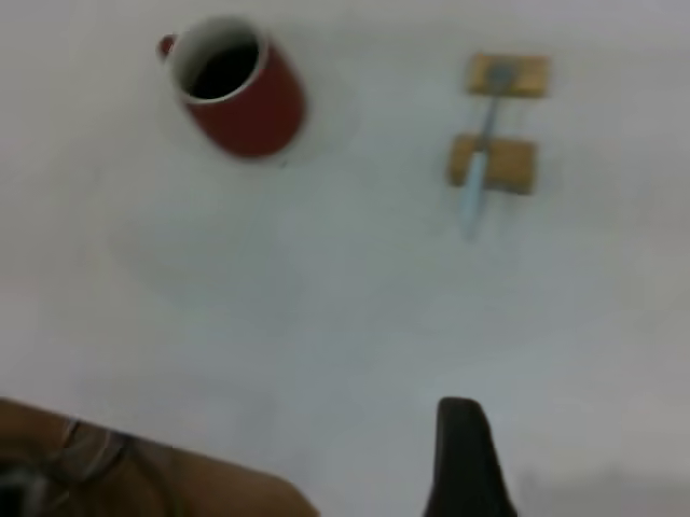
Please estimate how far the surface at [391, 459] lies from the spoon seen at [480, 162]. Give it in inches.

approximately 9.0in

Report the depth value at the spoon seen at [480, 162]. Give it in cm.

approximately 49.8cm

